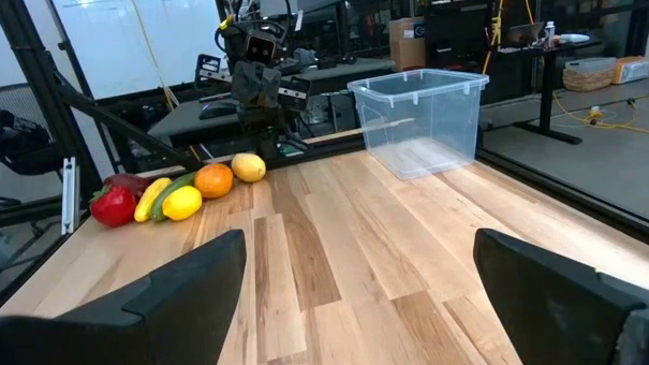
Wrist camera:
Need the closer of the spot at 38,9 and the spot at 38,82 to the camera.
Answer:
That's the spot at 38,82.
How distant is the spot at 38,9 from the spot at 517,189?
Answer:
The distance is about 137.2 inches.
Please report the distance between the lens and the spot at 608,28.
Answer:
It's 138.8 inches away.
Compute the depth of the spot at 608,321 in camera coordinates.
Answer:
Close to 2.4 inches.
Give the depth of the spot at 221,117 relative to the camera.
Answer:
41.8 inches or so.
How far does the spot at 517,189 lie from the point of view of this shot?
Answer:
The depth is 19.7 inches.
